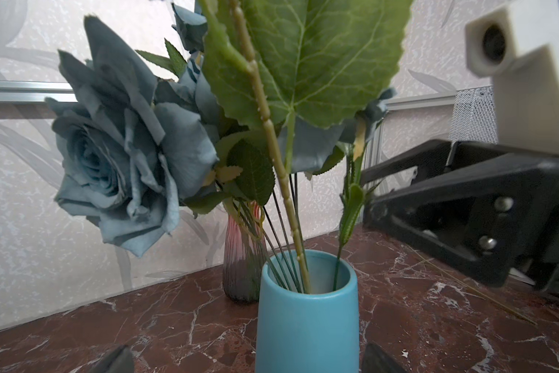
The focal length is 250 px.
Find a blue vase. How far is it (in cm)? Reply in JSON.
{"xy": [305, 341], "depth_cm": 15.9}
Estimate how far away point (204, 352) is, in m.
0.393
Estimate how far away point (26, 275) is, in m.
0.492
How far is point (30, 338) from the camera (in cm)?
43.4
